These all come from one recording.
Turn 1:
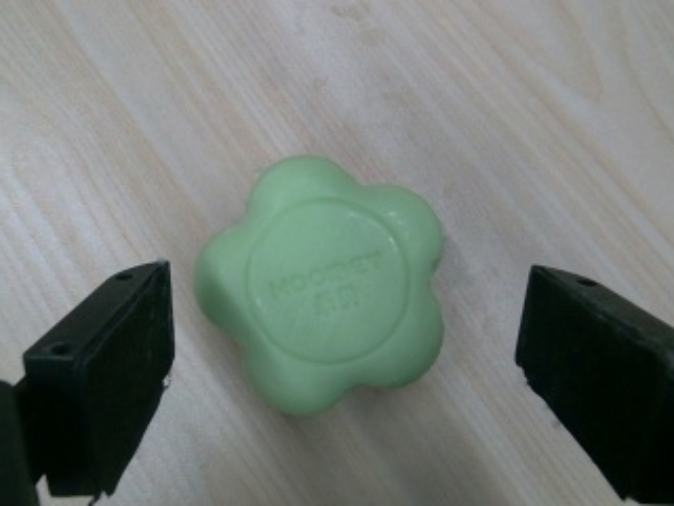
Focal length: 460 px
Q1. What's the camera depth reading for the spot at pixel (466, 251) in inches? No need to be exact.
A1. 6 inches

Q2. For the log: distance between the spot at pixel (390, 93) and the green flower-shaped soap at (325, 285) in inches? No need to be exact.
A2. 3 inches

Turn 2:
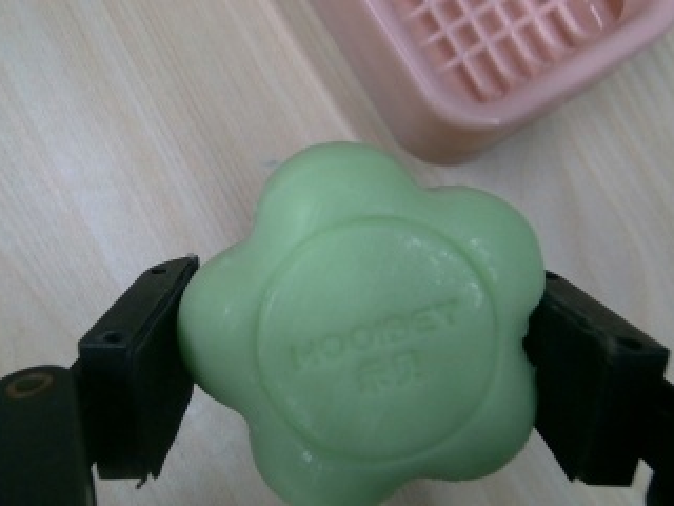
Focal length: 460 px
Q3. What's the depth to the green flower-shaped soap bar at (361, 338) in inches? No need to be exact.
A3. 3 inches

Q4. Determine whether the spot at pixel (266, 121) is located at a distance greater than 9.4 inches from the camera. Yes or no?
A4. no

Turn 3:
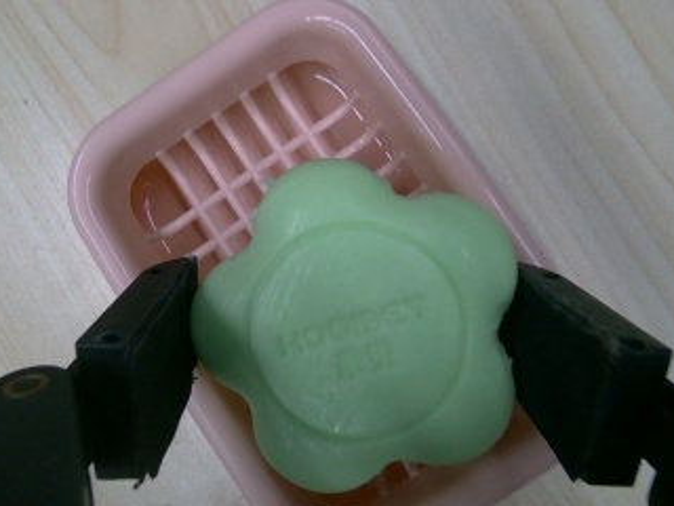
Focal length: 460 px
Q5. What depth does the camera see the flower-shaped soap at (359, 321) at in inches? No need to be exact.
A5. 3 inches

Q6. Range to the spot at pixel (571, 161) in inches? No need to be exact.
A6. 5 inches

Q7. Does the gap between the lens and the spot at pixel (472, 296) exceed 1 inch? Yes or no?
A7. yes

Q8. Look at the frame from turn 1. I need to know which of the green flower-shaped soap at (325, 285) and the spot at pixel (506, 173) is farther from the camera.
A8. the spot at pixel (506, 173)

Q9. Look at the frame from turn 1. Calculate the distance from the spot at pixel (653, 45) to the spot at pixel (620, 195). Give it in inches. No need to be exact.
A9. 2 inches

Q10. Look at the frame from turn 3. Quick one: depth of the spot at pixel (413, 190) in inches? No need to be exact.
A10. 5 inches

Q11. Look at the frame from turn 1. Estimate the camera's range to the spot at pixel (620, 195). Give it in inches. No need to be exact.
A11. 6 inches

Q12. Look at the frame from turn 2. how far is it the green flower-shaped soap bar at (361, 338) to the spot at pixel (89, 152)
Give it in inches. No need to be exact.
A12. 5 inches

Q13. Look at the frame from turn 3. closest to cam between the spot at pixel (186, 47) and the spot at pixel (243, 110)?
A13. the spot at pixel (243, 110)

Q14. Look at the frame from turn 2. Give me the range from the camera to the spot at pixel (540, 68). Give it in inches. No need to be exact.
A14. 6 inches

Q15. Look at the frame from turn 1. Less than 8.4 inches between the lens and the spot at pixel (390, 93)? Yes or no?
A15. yes

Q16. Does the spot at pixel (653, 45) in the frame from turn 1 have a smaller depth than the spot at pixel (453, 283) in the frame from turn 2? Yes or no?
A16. no

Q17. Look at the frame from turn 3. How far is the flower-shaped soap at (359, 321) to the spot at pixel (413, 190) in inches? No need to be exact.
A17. 2 inches

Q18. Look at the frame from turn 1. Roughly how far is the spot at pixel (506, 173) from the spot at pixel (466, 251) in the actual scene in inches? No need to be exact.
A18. 1 inch

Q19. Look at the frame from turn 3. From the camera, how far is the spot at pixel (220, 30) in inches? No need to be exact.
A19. 5 inches

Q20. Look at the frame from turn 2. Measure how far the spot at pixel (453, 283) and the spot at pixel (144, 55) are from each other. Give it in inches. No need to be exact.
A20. 5 inches

